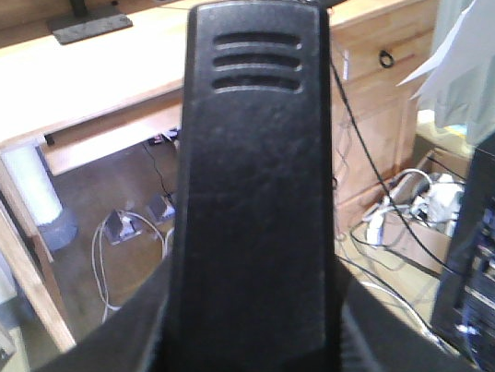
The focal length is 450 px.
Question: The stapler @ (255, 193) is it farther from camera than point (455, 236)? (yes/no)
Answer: No

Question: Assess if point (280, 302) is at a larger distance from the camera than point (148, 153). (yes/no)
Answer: No

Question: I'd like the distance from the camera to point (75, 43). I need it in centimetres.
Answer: Approx. 102.6 centimetres

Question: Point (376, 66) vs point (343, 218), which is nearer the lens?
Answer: Point (376, 66)

